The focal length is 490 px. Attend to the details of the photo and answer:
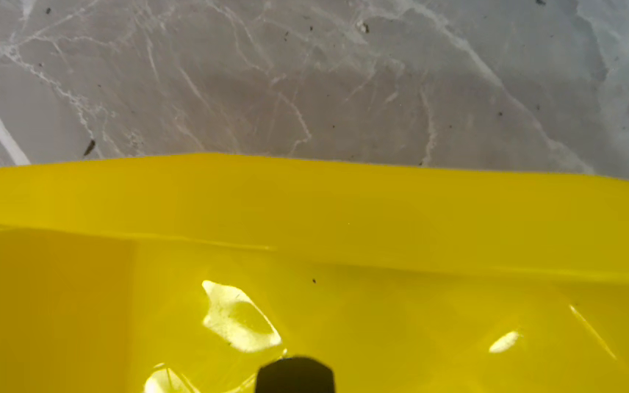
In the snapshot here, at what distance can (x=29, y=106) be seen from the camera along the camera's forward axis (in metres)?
0.174

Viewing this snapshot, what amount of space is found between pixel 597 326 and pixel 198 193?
0.122 m

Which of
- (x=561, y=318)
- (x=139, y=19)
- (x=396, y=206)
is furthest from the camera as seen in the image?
(x=139, y=19)

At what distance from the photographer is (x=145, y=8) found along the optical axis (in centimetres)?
16.8

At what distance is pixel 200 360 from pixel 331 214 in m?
0.097

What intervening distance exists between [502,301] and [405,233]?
0.078m

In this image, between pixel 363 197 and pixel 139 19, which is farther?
pixel 139 19

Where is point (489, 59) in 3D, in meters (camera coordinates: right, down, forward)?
(0.054, -0.040, 0.154)

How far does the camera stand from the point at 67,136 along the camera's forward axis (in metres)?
0.172

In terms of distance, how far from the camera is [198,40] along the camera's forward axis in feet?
0.542

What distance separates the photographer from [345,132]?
0.522 feet

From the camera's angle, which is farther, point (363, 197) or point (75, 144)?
point (75, 144)

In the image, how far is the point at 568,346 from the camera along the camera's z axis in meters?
0.148

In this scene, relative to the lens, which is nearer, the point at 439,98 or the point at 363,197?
the point at 363,197

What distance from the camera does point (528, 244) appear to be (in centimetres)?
8.4

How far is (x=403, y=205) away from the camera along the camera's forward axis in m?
0.087

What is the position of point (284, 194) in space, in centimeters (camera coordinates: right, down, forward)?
(-0.6, -0.1, 8.9)

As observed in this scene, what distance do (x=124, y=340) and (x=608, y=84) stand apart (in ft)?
0.555

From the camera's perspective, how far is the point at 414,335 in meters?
0.154

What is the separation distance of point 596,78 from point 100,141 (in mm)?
161

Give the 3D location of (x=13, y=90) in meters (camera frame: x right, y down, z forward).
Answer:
(-0.109, -0.036, 0.175)

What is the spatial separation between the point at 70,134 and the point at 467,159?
13.5 centimetres

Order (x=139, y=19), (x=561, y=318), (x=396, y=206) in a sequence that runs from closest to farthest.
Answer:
(x=396, y=206), (x=561, y=318), (x=139, y=19)
